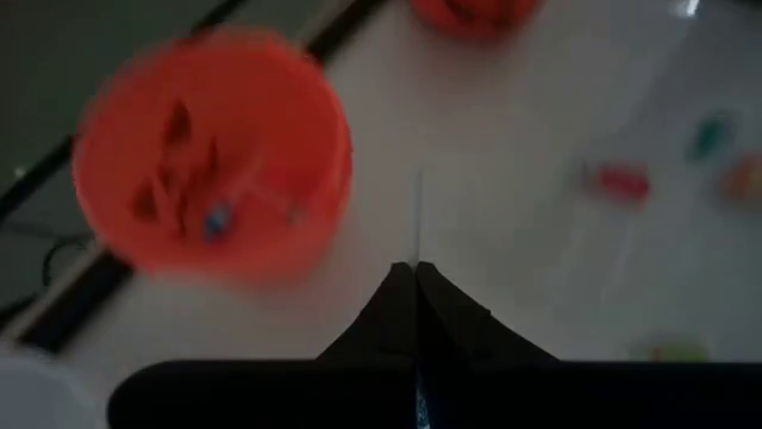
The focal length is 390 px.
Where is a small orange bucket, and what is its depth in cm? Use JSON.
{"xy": [478, 19], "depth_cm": 34.9}
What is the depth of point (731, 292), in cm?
29.3
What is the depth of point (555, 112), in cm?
35.4
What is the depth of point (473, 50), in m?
0.38
